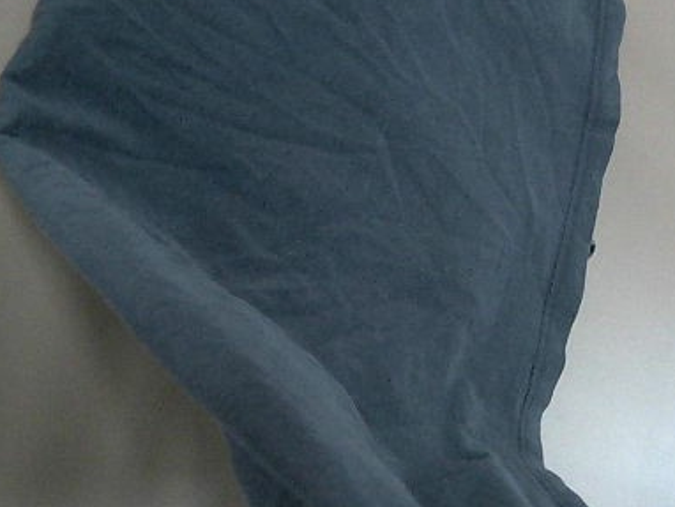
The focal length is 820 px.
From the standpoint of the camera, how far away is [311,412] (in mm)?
197

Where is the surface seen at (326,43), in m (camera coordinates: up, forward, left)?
(0.095, 0.382, 0.005)

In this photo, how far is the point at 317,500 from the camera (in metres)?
0.177

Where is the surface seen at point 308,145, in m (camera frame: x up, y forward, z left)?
(0.048, 0.370, 0.013)

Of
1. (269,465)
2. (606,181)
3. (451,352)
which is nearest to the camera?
(269,465)

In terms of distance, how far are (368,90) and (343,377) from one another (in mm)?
139

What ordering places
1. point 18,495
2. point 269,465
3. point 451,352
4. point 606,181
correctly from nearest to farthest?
point 269,465 → point 18,495 → point 451,352 → point 606,181

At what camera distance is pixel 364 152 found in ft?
1.276

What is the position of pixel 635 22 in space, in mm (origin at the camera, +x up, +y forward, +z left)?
(151, 543, -194)

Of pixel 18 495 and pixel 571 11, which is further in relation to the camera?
pixel 571 11

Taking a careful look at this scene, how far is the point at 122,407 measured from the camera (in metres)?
0.277

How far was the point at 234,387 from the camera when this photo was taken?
0.209m

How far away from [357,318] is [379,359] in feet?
0.068

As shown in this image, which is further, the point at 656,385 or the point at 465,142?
the point at 656,385

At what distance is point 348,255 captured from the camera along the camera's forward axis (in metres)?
0.373

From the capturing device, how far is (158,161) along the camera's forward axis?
328 mm

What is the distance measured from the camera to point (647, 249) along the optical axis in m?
0.519

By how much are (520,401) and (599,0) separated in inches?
10.53

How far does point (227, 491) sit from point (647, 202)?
354mm

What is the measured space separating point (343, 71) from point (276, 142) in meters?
0.053

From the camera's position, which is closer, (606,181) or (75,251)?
(75,251)

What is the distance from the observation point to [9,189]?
0.870 feet

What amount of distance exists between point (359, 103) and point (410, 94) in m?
0.034
